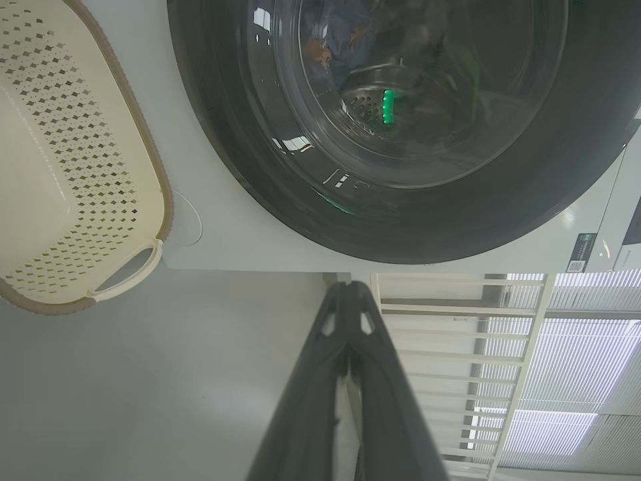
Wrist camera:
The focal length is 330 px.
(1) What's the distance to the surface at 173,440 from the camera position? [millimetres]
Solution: 638
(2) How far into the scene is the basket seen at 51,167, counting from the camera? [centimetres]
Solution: 44.6
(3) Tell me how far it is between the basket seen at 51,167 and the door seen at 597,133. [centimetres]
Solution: 63.4
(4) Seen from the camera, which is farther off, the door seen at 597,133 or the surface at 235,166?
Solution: surface at 235,166
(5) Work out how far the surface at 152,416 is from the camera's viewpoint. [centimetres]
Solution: 59.5
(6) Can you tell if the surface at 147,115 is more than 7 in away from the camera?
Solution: Yes
